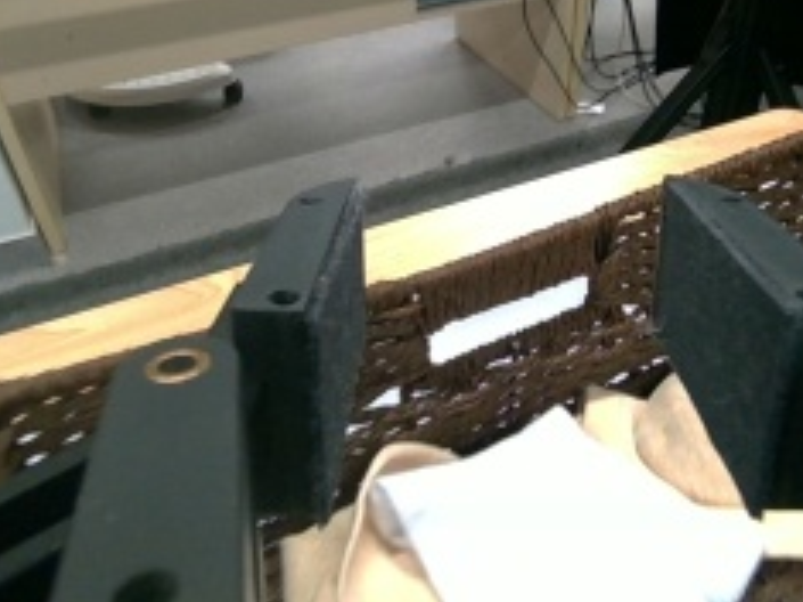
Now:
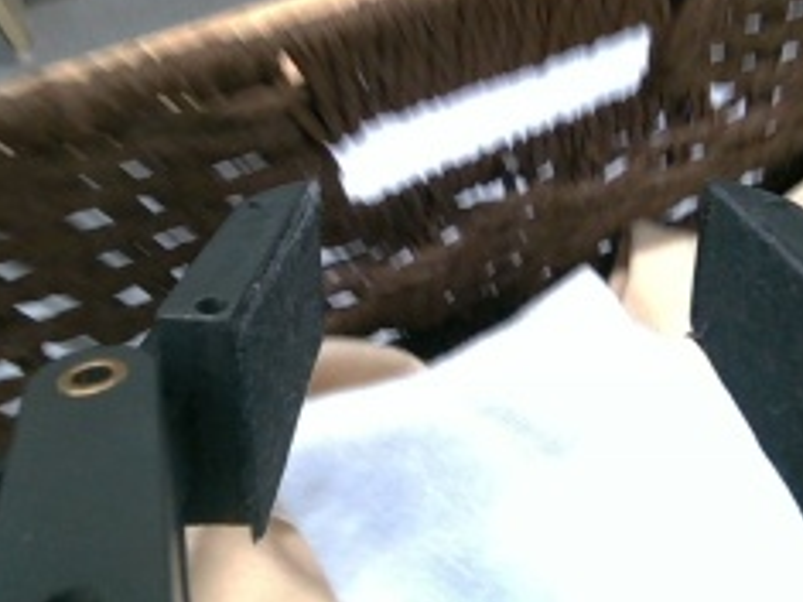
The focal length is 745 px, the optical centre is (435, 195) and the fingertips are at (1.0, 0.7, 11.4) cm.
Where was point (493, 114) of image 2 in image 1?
[506, 318]
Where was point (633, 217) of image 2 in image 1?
[586, 380]
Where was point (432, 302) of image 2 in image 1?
[469, 430]
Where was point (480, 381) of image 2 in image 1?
[495, 468]
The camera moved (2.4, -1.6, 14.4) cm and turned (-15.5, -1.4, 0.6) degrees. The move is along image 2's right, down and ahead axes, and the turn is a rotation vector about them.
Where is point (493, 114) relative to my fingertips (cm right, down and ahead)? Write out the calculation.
In image 1: (506, 318)
Lens distortion: small
With the camera's turn undone = (506, 318) rotated by (15.5, 1.4, -0.6) degrees = (524, 114)
Shift in x = 524 - 493 = 31 px
Pixels from centre = 524 - 435 = 89 px
Depth = (focal length · move right - pixels from centre · move ahead) / shift = (745 · 2.4 - 89 · 14.4) / 31 = (1788 - 1281.6) / 31 = 506.4 / 31 = 16.3 cm
Right of the camera = (x - centre x) · depth / focal length = (493 - 435) · 16.3 / 745 = 1.3 cm
Down from the camera = (y - centre y) · depth / focal length = (114 - 195) · 16.3 / 745 = -1.8 cm
Offset = (right, down, depth) - fingertips = (1.3, -1.8, 16.3) - (1.0, 0.7, 11.4) = (0.3, -2.5, 4.9) cm
Between the fingers? no
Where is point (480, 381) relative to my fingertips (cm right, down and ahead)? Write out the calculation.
In image 1: (495, 468)
Lens distortion: small
With the camera's turn undone = (495, 468) rotated by (15.5, 1.4, -0.6) degrees = (511, 255)
Shift in y = 255 - 381 = -126 px
Pixels from centre = 255 - 195 = 60 px
Depth = (focal length · move down - pixels from centre · move ahead) / shift = (745 · (-1.6) - 60 · 14.4) / (-126) = (-1192 - 864) / (-126) = -2056 / (-126) = 16.3 cm
Right of the camera = (x - centre x) · depth / focal length = (480 - 435) · 16.3 / 745 = 1.0 cm
Down from the camera = (y - centre y) · depth / focal length = (381 - 195) · 16.3 / 745 = 4.1 cm
Offset = (right, down, depth) - fingertips = (1.0, 4.1, 16.3) - (1.0, 0.7, 11.4) = (0.0, 3.4, 4.9) cm
Between the fingers? no
